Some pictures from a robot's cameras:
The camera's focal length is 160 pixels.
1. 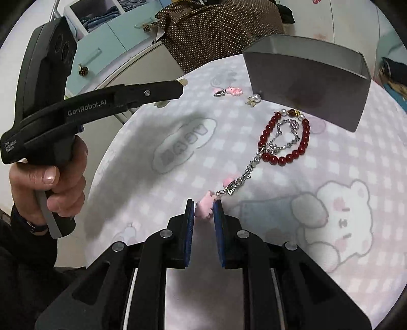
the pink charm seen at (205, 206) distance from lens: 13.4 cm
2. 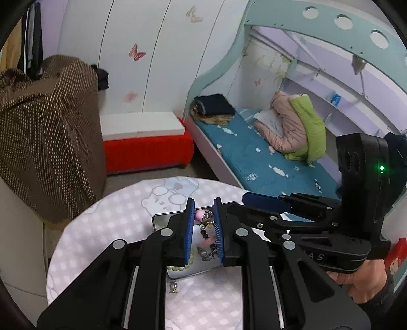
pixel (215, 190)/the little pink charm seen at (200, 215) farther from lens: Pixel (215, 190)
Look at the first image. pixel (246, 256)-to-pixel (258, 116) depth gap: 10.5 cm
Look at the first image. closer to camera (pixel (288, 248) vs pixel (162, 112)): Pixel (288, 248)
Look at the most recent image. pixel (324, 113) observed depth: 118.5 cm
